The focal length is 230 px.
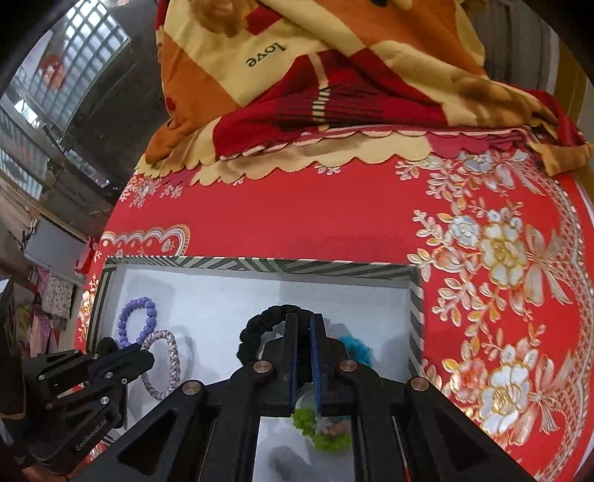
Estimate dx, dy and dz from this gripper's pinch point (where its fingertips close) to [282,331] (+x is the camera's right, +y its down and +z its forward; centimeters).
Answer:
(-1.2, 1.0, 2.0)

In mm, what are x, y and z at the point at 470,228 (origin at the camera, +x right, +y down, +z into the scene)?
(132, -26, 139)

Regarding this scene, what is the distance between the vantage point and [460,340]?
0.380ft

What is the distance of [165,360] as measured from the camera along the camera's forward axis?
173mm

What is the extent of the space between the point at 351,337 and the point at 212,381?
0.367 ft

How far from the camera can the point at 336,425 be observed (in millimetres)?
110

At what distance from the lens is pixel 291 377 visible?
7.4 centimetres

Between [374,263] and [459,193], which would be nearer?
[374,263]

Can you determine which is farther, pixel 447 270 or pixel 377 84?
pixel 377 84

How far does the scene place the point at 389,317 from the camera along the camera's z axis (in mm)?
135

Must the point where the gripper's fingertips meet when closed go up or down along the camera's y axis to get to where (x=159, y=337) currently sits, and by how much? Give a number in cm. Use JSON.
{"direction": "down", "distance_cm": 2.8}

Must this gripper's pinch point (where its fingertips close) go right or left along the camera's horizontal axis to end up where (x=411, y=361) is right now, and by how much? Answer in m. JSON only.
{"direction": "right", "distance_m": 0.059}

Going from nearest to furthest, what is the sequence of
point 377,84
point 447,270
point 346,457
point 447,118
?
point 346,457, point 447,270, point 447,118, point 377,84

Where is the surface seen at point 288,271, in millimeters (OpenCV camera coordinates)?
(-7, 6, 147)

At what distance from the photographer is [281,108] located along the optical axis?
0.218 meters

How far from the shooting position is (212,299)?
0.180 metres

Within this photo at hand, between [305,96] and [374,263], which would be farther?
[305,96]

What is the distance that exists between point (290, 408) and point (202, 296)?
0.487 ft

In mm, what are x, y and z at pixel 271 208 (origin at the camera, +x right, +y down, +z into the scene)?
(-26, -50, 204)

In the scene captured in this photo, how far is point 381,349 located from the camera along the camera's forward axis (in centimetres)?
12.8

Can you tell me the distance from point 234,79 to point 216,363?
1.146 feet

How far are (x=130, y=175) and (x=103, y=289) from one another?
2.908ft

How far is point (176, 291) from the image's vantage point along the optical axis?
7.76 inches

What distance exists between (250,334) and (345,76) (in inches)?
11.84

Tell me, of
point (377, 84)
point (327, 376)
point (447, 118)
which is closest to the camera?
point (327, 376)

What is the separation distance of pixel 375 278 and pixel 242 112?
25.0 cm

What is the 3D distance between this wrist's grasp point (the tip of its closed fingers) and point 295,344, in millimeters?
36
